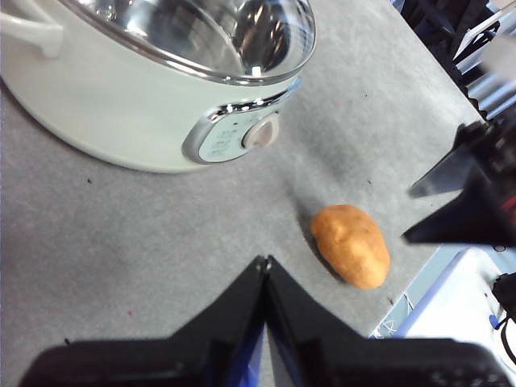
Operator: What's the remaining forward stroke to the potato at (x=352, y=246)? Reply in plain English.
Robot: 0.214 m ahead.
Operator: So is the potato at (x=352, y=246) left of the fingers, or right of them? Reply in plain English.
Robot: Right.
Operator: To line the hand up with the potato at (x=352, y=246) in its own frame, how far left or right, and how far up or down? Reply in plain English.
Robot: Shift 0.086 m to the right and 0.103 m down.
